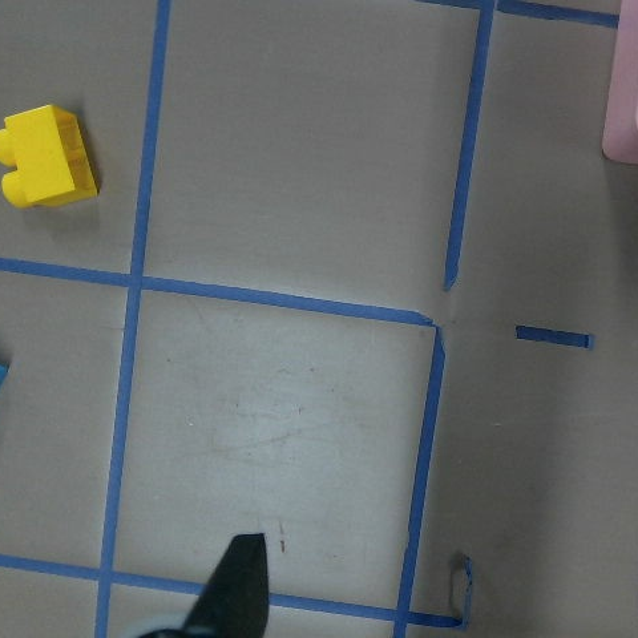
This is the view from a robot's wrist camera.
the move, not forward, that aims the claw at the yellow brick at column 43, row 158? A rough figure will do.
left 279 mm; up 142 mm

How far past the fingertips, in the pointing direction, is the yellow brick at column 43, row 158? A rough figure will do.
297 mm

